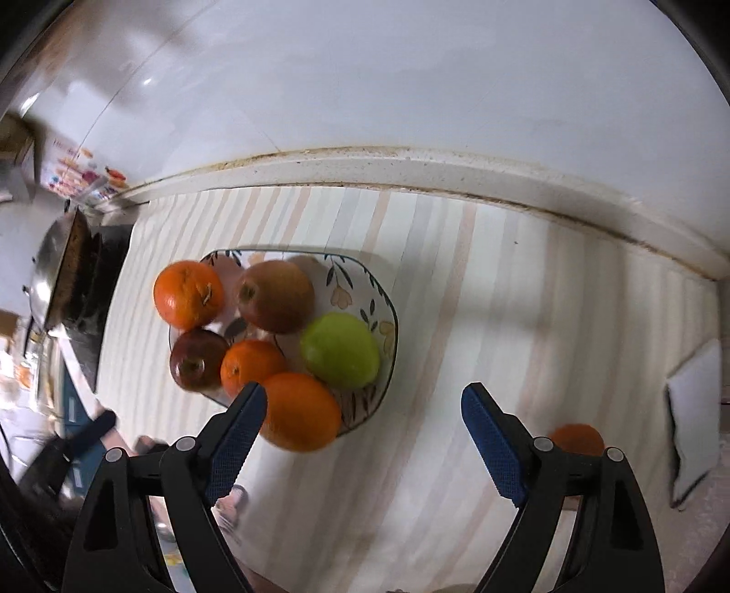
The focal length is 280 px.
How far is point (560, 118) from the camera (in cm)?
11.7
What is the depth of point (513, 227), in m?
0.211
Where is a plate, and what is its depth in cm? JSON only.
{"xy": [343, 283], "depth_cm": 23.3}
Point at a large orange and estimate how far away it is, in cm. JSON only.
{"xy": [302, 421], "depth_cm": 16.1}
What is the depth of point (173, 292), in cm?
21.9
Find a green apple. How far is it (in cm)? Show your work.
Location: (338, 346)
Edges: (322, 316), (357, 387)
Size in pixels = √((357 - 322)² + (387 - 316)²) = 79 px
True size ≈ 5.4 cm
Distance from the camera = focal length · true size / size in pixels = 280 · 5.4 / 79 = 19.1 cm
